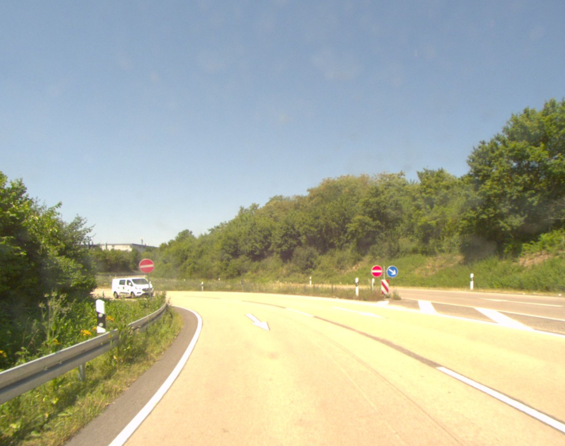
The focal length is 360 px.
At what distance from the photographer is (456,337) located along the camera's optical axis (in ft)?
26.7

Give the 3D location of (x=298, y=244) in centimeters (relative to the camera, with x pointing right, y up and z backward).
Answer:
(302, -391, -6220)

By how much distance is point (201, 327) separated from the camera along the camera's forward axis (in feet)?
40.3

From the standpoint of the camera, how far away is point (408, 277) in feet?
114

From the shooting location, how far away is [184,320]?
15002mm

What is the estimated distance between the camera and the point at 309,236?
61.0m

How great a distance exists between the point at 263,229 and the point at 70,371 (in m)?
64.8

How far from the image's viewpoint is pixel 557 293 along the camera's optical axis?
18.9m

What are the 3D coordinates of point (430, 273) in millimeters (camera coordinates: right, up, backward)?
(14486, -4974, -34195)

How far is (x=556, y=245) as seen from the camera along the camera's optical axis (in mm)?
25471

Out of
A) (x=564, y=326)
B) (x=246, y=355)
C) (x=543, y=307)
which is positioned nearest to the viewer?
(x=246, y=355)

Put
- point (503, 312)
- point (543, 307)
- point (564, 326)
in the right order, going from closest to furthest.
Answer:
1. point (564, 326)
2. point (503, 312)
3. point (543, 307)

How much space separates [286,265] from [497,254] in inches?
1423

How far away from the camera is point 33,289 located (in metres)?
11.1

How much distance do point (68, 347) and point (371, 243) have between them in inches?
1717

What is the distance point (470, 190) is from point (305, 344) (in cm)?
2749

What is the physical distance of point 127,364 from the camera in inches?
261

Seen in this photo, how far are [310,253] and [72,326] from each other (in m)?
45.3

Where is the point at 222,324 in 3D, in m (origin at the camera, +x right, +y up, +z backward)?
(-2.12, -3.70, -12.67)

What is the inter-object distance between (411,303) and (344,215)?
37.8m

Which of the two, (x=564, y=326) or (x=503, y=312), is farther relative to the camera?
(x=503, y=312)

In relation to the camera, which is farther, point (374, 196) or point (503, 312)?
point (374, 196)

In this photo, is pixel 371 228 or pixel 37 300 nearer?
pixel 37 300
